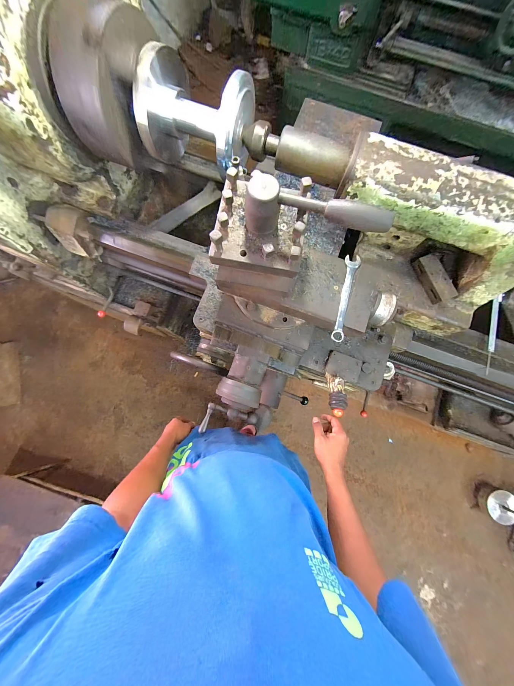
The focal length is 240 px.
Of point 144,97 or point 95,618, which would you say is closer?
point 95,618

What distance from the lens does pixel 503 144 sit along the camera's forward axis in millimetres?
1285

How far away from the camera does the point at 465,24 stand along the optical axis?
1095mm

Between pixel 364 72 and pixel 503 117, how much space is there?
2.836 ft

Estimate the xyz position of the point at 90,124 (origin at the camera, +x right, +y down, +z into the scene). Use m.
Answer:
(-0.298, -0.390, 0.422)

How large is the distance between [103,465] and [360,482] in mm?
1539

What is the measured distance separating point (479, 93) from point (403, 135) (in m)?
0.36

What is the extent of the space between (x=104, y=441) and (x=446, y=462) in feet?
6.71

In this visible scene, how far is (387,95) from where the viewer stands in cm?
136.4

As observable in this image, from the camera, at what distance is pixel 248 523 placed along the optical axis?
295mm

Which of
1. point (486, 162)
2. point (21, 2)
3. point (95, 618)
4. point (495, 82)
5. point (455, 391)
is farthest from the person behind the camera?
point (486, 162)

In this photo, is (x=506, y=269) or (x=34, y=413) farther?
(x=34, y=413)

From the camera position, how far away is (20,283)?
5.000ft

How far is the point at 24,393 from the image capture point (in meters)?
1.43

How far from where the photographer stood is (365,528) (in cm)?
137.2

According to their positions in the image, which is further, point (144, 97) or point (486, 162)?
point (486, 162)

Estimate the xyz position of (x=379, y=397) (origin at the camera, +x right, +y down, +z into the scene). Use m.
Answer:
(0.672, 0.297, 1.294)

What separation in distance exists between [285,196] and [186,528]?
41.9 cm

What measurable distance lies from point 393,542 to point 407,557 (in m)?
0.09

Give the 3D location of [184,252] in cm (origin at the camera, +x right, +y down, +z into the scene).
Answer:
(-20.4, -25.2, 66.0)

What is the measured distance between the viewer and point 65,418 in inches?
56.85

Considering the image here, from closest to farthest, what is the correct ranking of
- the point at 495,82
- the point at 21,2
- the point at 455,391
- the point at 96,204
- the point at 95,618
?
the point at 95,618 < the point at 21,2 < the point at 96,204 < the point at 455,391 < the point at 495,82

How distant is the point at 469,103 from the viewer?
1.32 meters
